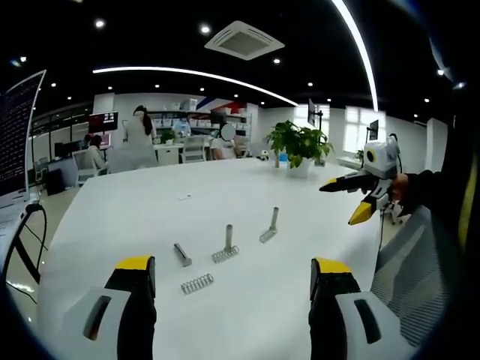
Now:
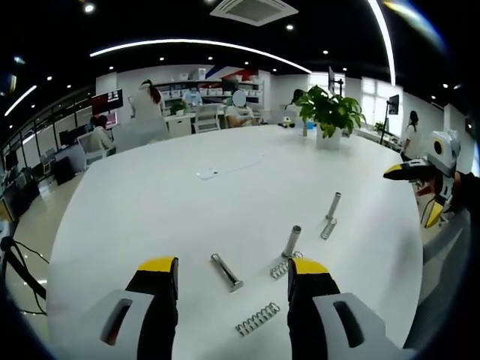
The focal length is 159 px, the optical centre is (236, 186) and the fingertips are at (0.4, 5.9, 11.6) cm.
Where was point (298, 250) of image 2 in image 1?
[235, 245]
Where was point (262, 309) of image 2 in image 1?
[201, 276]
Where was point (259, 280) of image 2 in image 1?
[204, 262]
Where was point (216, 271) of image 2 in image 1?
[175, 254]
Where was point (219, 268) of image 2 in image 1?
[178, 252]
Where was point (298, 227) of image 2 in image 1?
[230, 225]
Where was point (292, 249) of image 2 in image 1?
[230, 244]
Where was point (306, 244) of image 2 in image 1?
[245, 244]
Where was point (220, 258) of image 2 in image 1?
[179, 246]
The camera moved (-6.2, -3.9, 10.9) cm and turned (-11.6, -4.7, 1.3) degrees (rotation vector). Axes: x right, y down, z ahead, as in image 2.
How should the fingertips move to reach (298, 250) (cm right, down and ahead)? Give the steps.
Match in image 1: (235, 245)
Lens distortion: too large to triangulate
Depth by eye ≈ 21.5 cm
Right of the camera ≈ 9.5 cm
Down from the camera ≈ 9.7 cm
Offset = (right, down, depth) - fingertips = (9.5, 9.7, 21.5) - (0.4, 5.9, 11.6) = (9.1, 3.8, 9.9) cm
If I closed now, would that point be between the fingertips? no
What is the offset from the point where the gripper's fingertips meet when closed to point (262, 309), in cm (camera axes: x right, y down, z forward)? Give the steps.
Match in image 1: (201, 276)
Lens distortion: too large to triangulate
Depth by eye ≈ 14.1 cm
Right of the camera ≈ 3.0 cm
Down from the camera ≈ 14.1 cm
Offset = (right, down, depth) - fingertips = (3.0, 14.1, 14.1) - (0.4, 5.9, 11.6) = (2.6, 8.2, 2.5) cm
If I closed now, would that point be between the fingertips? no
